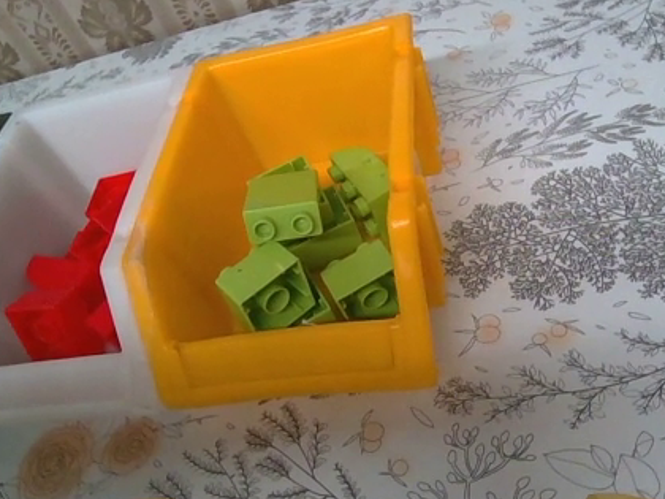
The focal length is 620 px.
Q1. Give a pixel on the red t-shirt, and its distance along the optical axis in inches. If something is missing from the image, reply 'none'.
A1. none

